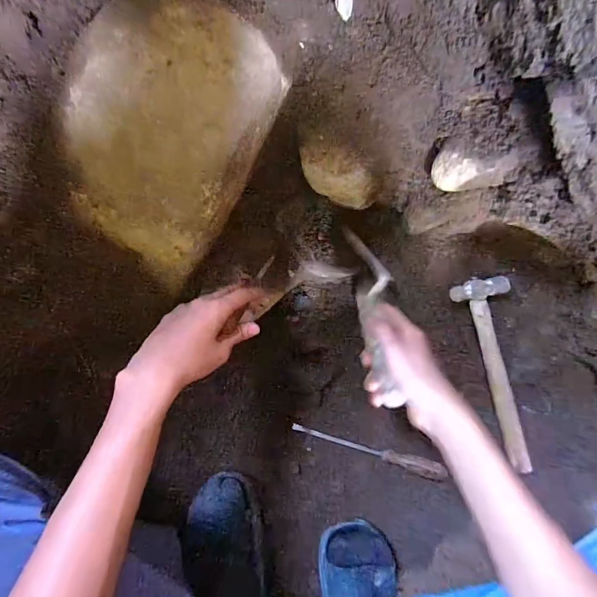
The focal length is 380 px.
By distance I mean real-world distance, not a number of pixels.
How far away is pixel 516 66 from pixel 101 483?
505 mm

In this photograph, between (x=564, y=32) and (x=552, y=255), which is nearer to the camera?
(x=564, y=32)

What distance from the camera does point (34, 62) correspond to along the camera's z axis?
382 mm

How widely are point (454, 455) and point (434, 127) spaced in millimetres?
356

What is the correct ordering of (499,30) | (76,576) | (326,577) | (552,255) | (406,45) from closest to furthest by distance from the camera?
(76,576)
(499,30)
(406,45)
(552,255)
(326,577)

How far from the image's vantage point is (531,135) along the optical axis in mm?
425

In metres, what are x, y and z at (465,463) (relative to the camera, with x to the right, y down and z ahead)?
(0.147, 0.147, 0.369)

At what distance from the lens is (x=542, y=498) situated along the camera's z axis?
0.57m

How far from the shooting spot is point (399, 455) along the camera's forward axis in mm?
591

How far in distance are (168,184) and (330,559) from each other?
53.6 cm

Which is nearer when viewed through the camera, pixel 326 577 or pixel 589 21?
pixel 589 21

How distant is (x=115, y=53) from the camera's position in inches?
13.50

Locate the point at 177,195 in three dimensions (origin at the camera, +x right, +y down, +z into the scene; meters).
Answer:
(-0.141, -0.119, 0.416)

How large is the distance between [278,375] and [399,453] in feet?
0.69

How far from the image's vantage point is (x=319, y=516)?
0.59 metres

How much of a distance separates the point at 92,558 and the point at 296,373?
398mm

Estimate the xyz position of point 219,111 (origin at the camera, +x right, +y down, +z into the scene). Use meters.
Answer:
(-0.080, -0.186, 0.358)

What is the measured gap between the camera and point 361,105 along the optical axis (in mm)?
450

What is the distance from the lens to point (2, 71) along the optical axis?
1.176 ft

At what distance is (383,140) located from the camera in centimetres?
45.0

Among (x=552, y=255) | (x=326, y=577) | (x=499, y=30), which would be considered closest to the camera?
(x=499, y=30)

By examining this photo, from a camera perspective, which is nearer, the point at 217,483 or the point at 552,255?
the point at 552,255

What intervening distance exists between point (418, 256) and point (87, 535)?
0.48m
